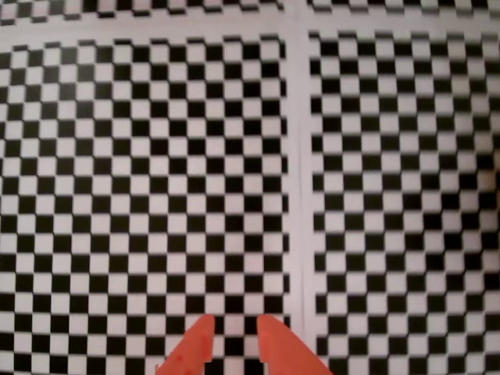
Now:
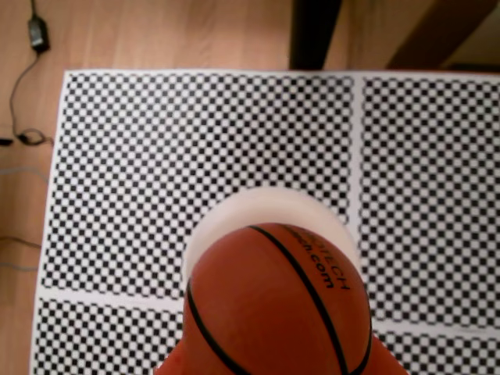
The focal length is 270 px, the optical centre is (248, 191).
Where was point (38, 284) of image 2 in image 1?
out of view
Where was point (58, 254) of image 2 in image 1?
out of view
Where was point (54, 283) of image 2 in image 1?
out of view
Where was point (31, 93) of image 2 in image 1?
out of view
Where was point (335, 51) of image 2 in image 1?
out of view
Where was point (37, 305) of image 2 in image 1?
out of view
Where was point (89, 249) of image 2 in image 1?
out of view
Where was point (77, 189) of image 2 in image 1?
out of view
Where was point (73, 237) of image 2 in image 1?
out of view
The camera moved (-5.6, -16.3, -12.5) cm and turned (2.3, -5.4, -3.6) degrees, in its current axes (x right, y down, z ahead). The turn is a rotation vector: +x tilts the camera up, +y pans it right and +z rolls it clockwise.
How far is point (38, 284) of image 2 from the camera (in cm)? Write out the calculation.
Same point in image 1: out of view, so can't triangulate
Depth by eye ~ 25.9 cm
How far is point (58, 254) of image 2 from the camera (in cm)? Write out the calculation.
Same point in image 1: out of view, so can't triangulate
Depth by eye ~ 26.1 cm
